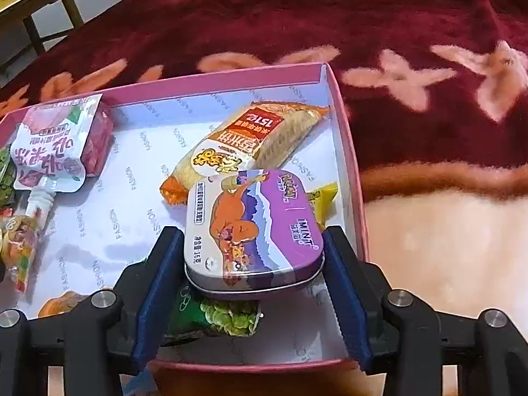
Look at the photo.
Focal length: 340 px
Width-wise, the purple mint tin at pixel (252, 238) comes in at 4.6cm.
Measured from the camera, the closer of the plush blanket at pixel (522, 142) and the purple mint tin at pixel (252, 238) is the purple mint tin.
